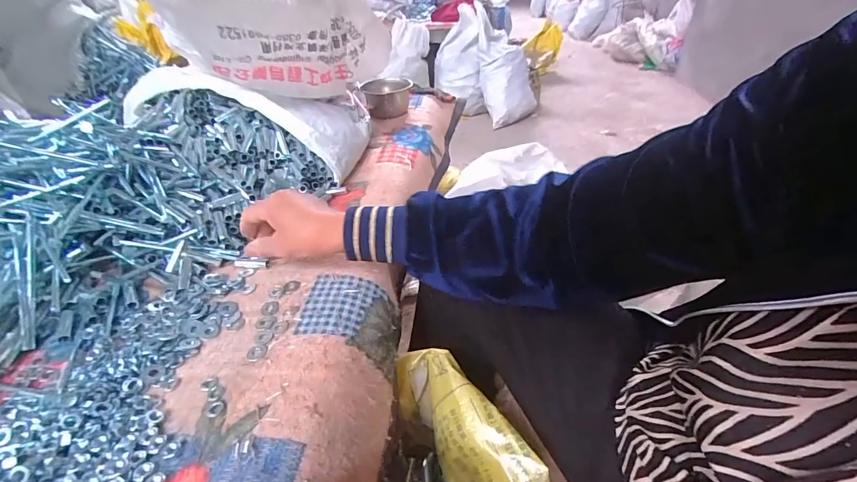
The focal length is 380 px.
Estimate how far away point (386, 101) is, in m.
0.872
